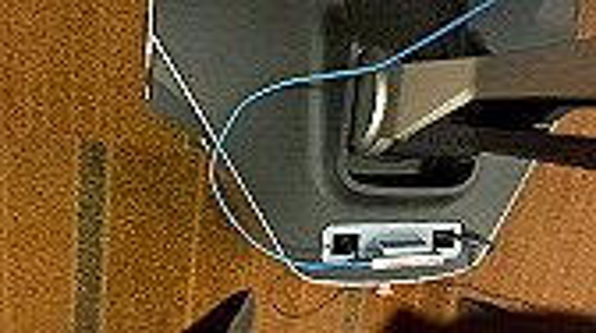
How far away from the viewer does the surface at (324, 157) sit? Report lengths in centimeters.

39.3 cm

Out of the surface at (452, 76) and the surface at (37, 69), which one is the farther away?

the surface at (37, 69)

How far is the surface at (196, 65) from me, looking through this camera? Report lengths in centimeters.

36.2 cm

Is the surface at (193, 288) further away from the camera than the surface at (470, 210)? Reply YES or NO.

YES

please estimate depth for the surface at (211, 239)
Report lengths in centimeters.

72.1 cm

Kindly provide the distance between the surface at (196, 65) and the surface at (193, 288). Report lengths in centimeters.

55.3 cm

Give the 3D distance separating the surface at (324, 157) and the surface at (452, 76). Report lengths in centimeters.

17.0 cm

